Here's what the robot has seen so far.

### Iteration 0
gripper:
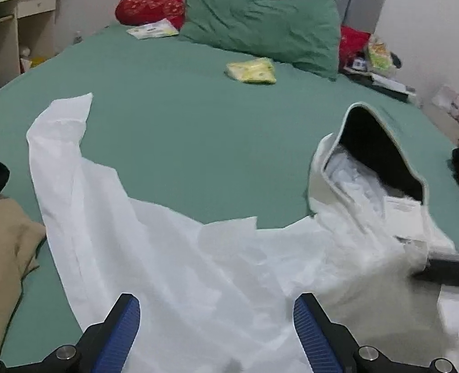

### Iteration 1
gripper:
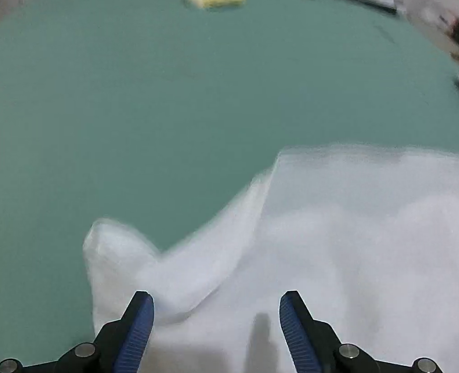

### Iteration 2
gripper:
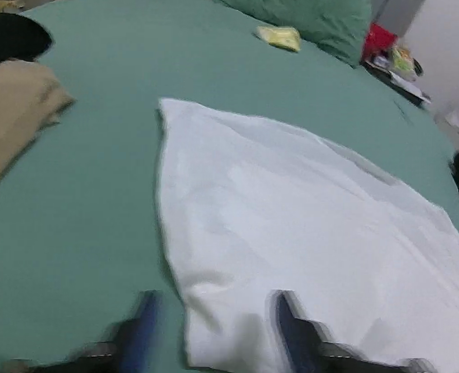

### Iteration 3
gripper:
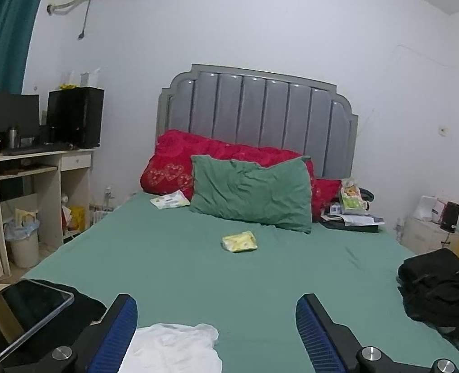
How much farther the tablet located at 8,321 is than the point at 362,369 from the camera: two hundred thirty-three millimetres.
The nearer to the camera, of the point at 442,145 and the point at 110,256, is the point at 110,256.
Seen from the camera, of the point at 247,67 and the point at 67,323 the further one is the point at 247,67.
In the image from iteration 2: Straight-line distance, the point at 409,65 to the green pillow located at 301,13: six hundred twenty-three millimetres.
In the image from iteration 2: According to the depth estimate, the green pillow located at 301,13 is eight hundred seventy-nine millimetres from the camera.
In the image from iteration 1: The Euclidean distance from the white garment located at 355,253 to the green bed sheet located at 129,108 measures two hundred twenty-five millimetres.
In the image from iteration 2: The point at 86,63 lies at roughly two hundred seventy-four millimetres from the camera.
